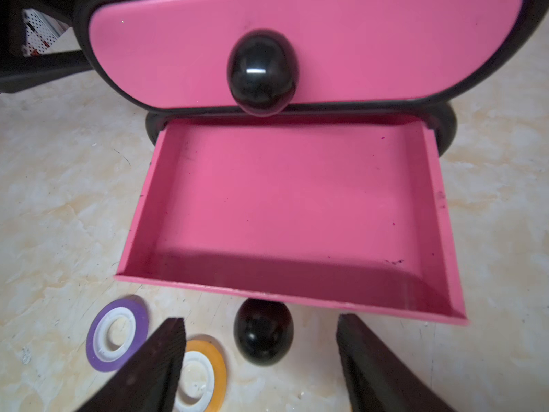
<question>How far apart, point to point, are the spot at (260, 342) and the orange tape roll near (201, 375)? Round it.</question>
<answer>4 in</answer>
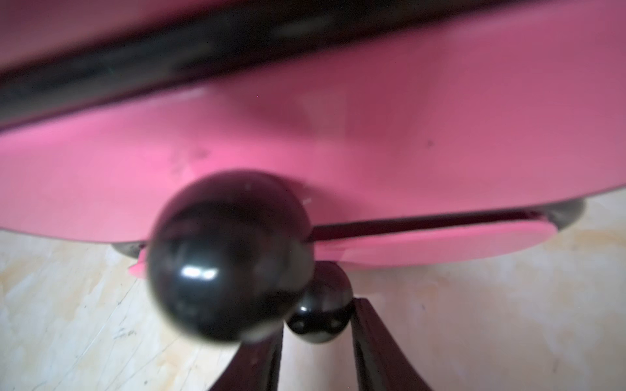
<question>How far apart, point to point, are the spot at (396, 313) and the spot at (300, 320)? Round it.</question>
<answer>2 in</answer>
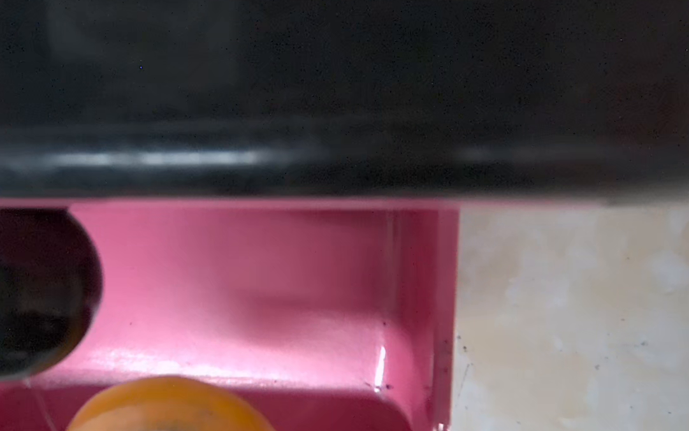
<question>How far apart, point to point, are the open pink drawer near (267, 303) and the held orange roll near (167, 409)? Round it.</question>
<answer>3 in</answer>
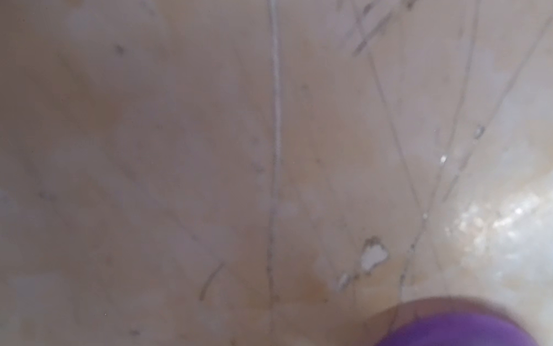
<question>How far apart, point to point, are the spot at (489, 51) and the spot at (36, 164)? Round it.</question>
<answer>3 in</answer>
